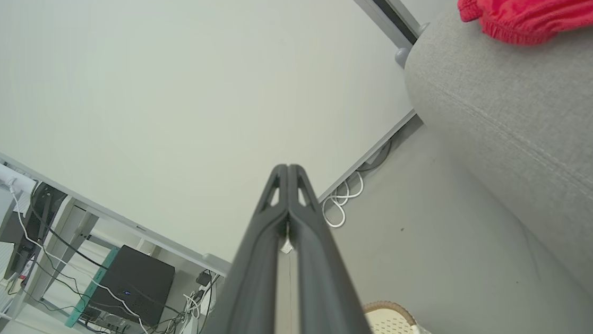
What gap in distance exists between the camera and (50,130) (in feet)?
2.287

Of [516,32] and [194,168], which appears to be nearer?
[516,32]

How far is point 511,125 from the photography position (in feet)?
0.726

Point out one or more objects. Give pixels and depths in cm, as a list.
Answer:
- seat (525, 145): 20.8 cm

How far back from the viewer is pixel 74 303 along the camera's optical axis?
136.2 cm

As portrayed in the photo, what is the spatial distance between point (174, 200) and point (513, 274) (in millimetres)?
885

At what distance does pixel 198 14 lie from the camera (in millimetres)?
587

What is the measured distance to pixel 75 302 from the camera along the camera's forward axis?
4.473 ft

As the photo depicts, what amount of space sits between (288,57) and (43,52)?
60.7 cm

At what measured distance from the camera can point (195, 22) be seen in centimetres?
59.5

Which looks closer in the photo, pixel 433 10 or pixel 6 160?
pixel 433 10

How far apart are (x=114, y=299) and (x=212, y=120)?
5.148ft

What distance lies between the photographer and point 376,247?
702 millimetres

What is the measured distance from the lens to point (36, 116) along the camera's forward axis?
0.670 meters

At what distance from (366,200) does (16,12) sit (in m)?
1.030

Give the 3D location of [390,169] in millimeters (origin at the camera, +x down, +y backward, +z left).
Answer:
(8, -808, -290)

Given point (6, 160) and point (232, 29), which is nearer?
point (232, 29)

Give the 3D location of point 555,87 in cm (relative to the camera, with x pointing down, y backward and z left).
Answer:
(-6.0, -19.1, -19.7)
